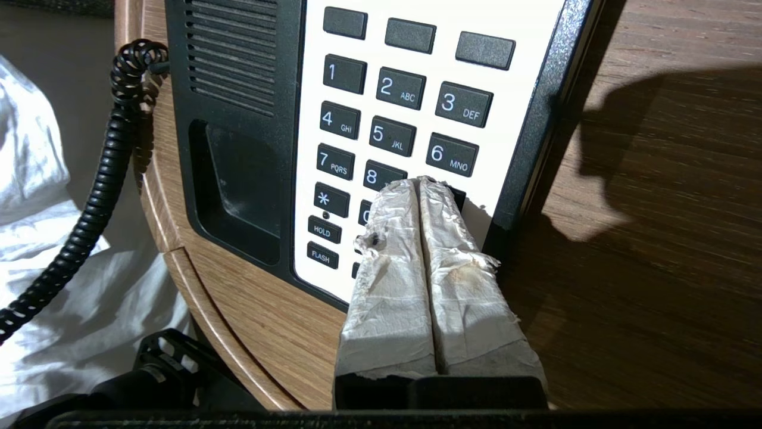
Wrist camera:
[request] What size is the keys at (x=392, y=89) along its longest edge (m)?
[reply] I make the keys at (x=392, y=89) about 0.015 m.
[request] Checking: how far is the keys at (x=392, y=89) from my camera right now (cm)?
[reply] Close to 11.9 cm.
